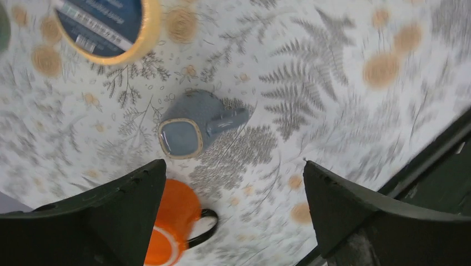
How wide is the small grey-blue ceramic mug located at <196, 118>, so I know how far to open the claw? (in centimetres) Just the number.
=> 6.2
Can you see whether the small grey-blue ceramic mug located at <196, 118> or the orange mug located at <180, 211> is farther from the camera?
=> orange mug
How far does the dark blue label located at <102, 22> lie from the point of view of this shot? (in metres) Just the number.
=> 0.245
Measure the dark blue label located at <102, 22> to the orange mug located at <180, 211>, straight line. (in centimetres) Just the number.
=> 23.4
